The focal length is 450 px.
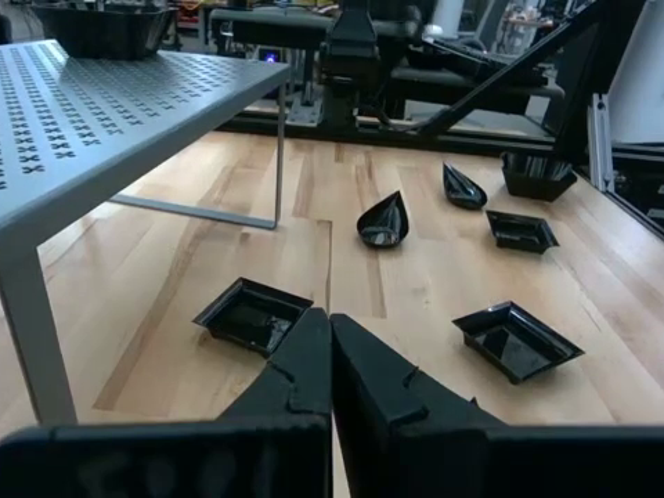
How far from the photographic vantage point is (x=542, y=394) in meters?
0.299

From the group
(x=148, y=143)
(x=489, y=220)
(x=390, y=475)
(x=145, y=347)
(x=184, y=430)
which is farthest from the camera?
(x=489, y=220)

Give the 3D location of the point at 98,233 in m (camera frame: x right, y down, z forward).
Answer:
(-0.228, -0.016, 0.418)

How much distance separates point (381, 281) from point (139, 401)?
0.220 meters

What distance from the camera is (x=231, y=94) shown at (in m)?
0.264

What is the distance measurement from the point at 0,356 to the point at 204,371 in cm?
13.6

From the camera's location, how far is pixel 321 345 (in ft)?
0.279

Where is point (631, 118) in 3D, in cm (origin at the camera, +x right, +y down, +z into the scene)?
(183.5, -80.5, 291.3)

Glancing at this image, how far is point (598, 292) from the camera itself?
42.1cm

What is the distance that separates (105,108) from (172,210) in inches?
10.34

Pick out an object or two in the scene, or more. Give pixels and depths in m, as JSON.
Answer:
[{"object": "square plate", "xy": [249, 317], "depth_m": 0.319}]

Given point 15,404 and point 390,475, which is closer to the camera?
point 390,475

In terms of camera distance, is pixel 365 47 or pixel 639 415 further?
pixel 365 47

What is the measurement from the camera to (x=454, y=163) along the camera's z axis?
28.51 inches

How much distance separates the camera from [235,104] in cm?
26.9

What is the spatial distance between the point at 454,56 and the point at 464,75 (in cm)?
6.6

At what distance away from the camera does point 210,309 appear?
0.316 meters

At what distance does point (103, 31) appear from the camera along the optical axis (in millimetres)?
315
